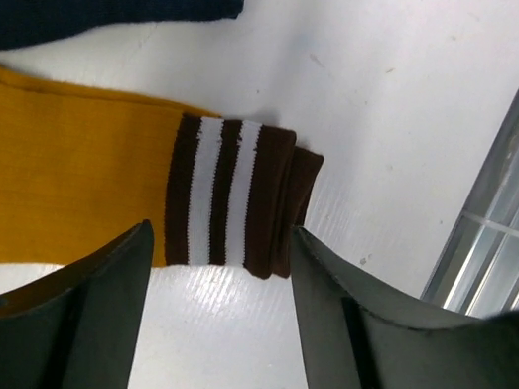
Question: Which edge of the photo, right or left, is the mustard sock at (40, 170) nearer to?
Answer: left

Question: From the camera's view, which side of the gripper is the mustard sock at (40, 170) on, right or left?
Answer: left

